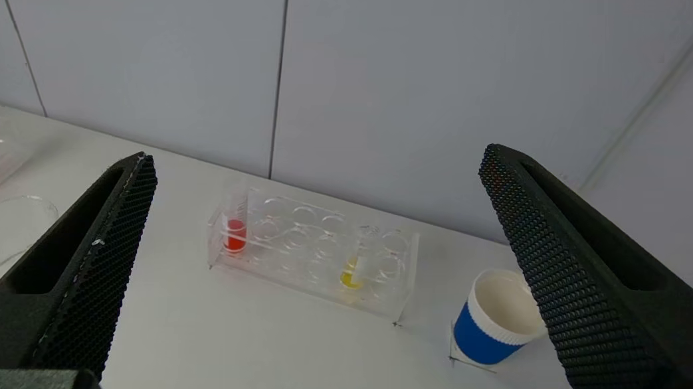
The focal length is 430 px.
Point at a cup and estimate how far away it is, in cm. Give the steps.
Position in the image: (498, 324)
Endpoints: (472, 284), (514, 352)
Size in the image = sqrt((514 - 472)**2 + (352 - 284)**2) = 80 px
Physical size ~ 7.6 cm
Distance = focal length * physical size / size in the image = 430 * 7.6 / 80 = 40.9 cm
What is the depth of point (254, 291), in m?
0.513
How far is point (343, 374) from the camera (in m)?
0.451
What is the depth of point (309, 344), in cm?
47.3
